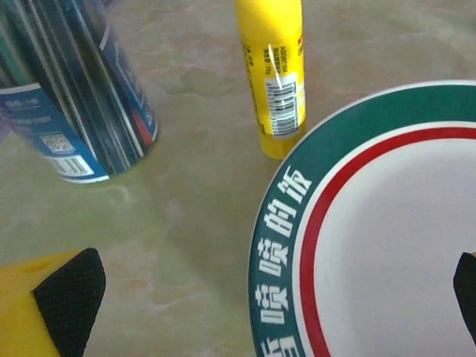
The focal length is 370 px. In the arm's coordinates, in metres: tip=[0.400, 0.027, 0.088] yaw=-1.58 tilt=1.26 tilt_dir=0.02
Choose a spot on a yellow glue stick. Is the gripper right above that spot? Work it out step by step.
Yellow glue stick: pixel (273, 57)
Where the gripper would land: (291, 313)
Gap right in the image ≈ -0.004 m
Gap up in the image ≈ 0.082 m
Image right, in the arm's axes = (cos(yaw), sin(yaw)) = (cos(-1.58), sin(-1.58)) = (-0.009, -1.000)
Image up, in the arm's axes = (-sin(yaw), cos(yaw)) = (1.000, -0.009)
Move = gap right · image right + gap up · image up = -0.004 · (-0.009, -1.000) + 0.082 · (1.000, -0.009) = (0.082, 0.003) m
Goal = tip + move = (0.400, 0.027) + (0.082, 0.003) = (0.482, 0.030) m
Length of the move = √(0.082² + 0.003²) = 0.082 m
Lined up (within 0.02 m)? 0.082 ≥ 0.02, so no
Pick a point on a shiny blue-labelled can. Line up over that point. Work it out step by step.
Shiny blue-labelled can: pixel (51, 48)
Where the gripper would land: (291, 313)
Gap right in the image ≈ -0.095 m
Gap up in the image ≈ 0.082 m
Image right, in the arm's axes = (cos(yaw), sin(yaw)) = (cos(-1.58), sin(-1.58)) = (-0.009, -1.000)
Image up, in the arm's axes = (-sin(yaw), cos(yaw)) = (1.000, -0.009)
Move = gap right · image right + gap up · image up = -0.095 · (-0.009, -1.000) + 0.082 · (1.000, -0.009) = (0.083, 0.094) m
Goal = tip + move = (0.400, 0.027) + (0.083, 0.094) = (0.483, 0.121) m
Length of the move = √(0.083² + 0.094²) = 0.125 m
Lined up to begin with (within 0.02 m)? 0.125 ≥ 0.02, so no
